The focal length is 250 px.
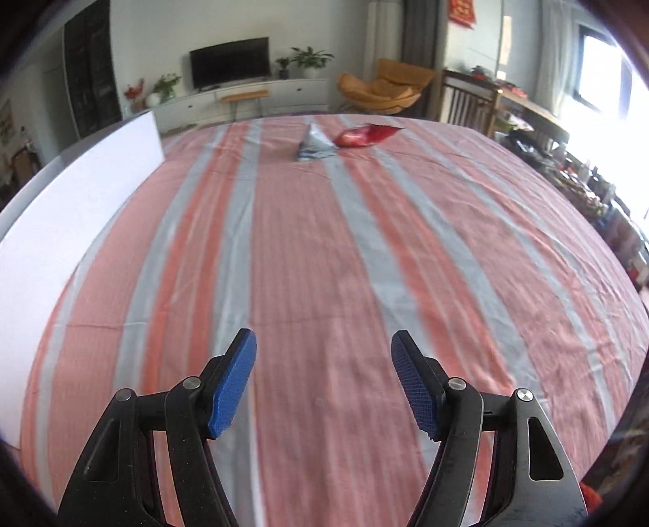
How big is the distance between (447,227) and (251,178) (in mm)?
228

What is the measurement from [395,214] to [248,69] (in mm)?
2861

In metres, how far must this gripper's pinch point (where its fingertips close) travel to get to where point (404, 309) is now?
0.065

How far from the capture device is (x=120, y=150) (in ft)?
0.760

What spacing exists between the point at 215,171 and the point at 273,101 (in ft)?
8.327

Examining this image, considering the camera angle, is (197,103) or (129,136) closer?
(129,136)

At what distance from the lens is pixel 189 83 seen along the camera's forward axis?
1943 mm

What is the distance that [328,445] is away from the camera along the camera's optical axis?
10.5cm

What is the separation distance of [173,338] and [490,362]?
0.703 feet

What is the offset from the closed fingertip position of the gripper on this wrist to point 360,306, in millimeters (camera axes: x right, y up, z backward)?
(25, 11, -35)

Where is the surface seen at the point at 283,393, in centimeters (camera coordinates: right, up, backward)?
(-2.1, -6.9, -12.5)

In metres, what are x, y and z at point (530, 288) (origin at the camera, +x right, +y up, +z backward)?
(0.195, -0.018, -0.172)

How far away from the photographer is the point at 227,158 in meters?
0.329

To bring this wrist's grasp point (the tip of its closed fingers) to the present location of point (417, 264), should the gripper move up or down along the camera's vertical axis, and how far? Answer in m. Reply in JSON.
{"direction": "up", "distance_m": 0.039}

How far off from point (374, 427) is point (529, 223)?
1.032 feet

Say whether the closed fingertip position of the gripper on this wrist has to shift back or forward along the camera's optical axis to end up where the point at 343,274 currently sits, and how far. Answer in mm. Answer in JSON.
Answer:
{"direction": "forward", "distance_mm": 54}

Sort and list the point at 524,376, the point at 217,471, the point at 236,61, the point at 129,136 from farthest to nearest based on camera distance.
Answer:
1. the point at 236,61
2. the point at 129,136
3. the point at 524,376
4. the point at 217,471

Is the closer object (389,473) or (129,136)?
(389,473)

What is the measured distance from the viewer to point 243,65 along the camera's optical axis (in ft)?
6.353

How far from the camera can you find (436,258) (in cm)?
19.5

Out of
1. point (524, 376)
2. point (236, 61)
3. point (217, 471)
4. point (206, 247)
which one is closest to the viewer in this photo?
point (217, 471)

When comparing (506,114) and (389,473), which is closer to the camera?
(389,473)

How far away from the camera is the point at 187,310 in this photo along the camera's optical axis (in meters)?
0.158

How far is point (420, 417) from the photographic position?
7.1cm

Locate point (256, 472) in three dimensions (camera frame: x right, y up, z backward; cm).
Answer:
(-3.3, -10.4, -9.3)

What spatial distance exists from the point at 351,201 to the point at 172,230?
0.184 meters

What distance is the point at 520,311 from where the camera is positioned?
0.514 ft
